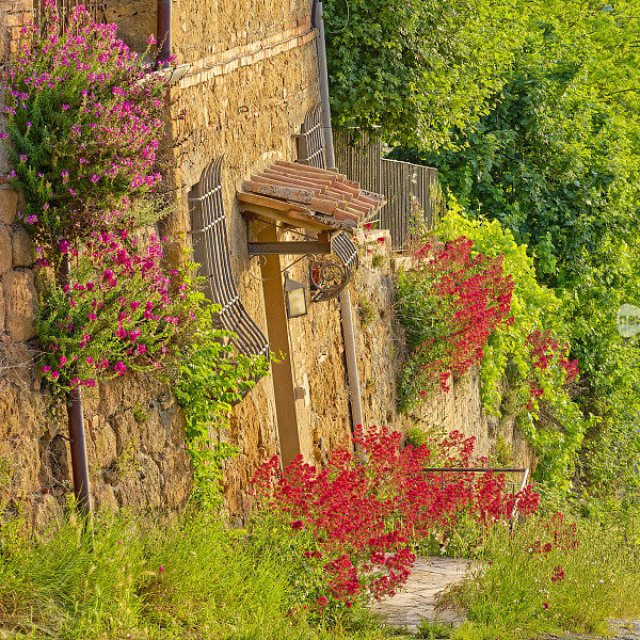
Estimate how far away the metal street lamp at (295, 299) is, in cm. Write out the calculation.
Edge pixels: (288, 277), (289, 317)
Actual span ≈ 31.9 cm
Apparent span = sqrt((289 - 288)^2 + (317 - 277)^2) = 40 px
Focal length ≈ 1850 px
Depth = focal length * actual span / apparent span = 1850 * 31.9 / 40 = 1475.4 cm
